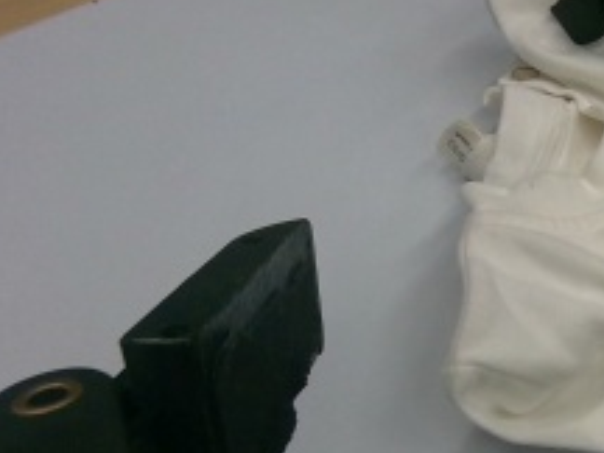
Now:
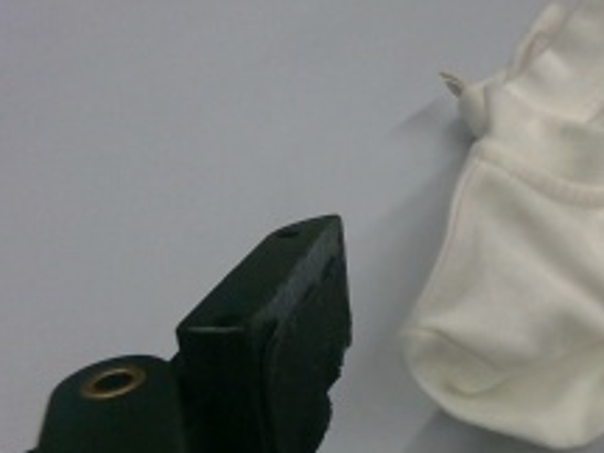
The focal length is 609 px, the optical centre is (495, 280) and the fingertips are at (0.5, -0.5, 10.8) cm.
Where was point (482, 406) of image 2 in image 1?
[531, 424]
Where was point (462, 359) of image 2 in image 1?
[505, 384]
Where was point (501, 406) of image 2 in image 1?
[549, 420]
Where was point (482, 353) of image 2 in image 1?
[522, 375]
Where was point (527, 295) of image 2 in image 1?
[549, 312]
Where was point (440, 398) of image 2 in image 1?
[489, 424]
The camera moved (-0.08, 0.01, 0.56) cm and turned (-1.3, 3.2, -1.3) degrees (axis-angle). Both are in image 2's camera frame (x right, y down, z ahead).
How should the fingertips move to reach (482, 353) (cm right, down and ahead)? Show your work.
Same point in image 1: (522, 375)
Lens distortion: small
With the camera's turn undone = (522, 375) rotated by (1.3, -3.2, 1.3) degrees = (486, 361)
Parallax in y = 361 - 353 = 8 px, too small to triangulate
Estimated depth ≈ 16.0 cm
Right of the camera = (x - centre x) * depth / focal length = (482 - 495) * 16.0 / 609 = -0.3 cm
Down from the camera = (y - centre y) * depth / focal length = (353 - 280) * 16.0 / 609 = 1.9 cm
From the fingertips = (right, down, depth) - fingertips = (-0.3, 1.9, 16.0) - (0.5, -0.5, 10.8) = (-0.8, 2.4, 5.2) cm
Between the fingers? no
